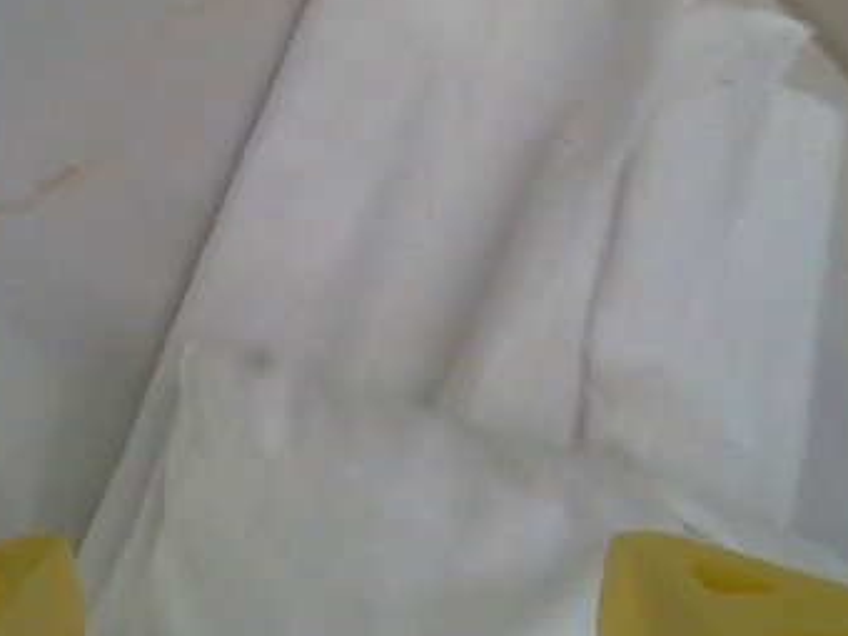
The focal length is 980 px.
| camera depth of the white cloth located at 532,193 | 0.285m |
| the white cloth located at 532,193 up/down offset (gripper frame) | down: 0.045m |
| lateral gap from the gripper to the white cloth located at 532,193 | right: 0.057m |
